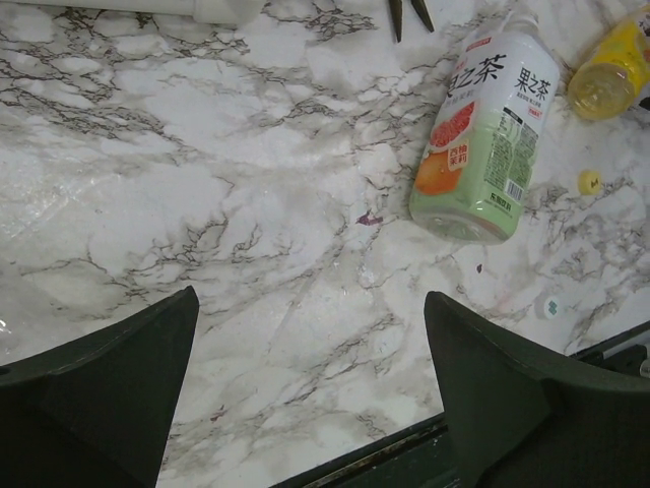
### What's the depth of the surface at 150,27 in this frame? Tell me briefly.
Somewhere near 0.273 m.

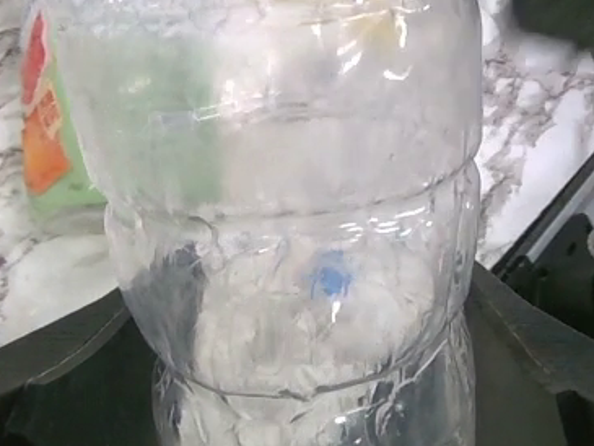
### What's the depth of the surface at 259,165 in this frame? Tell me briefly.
Somewhere near 0.102 m.

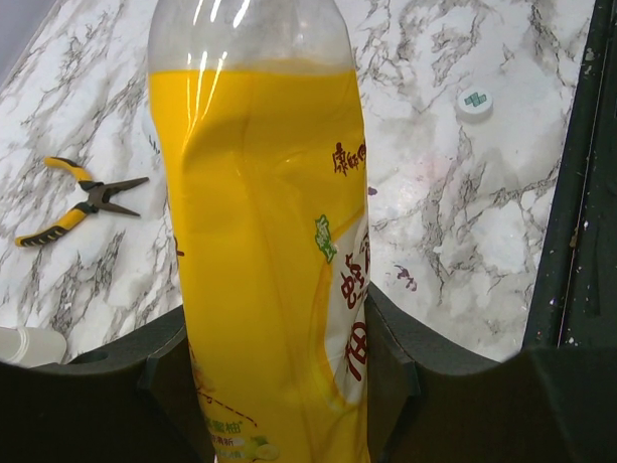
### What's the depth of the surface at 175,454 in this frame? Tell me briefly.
Somewhere near 0.078 m.

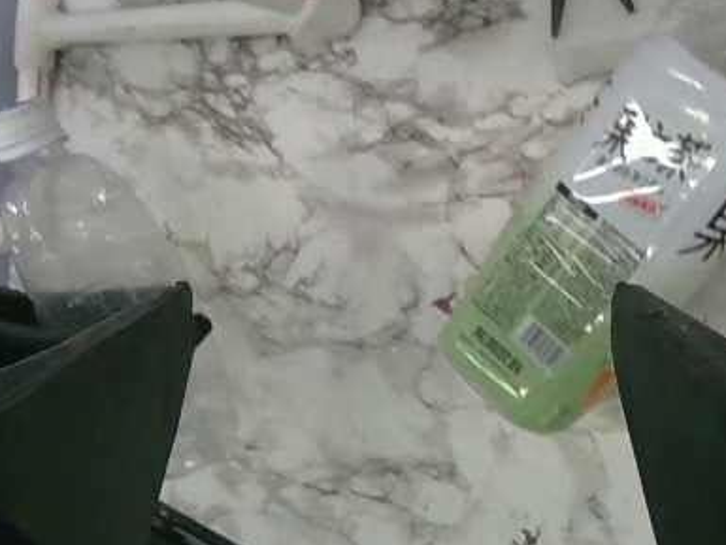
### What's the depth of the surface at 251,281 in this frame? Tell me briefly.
Somewhere near 0.544 m.

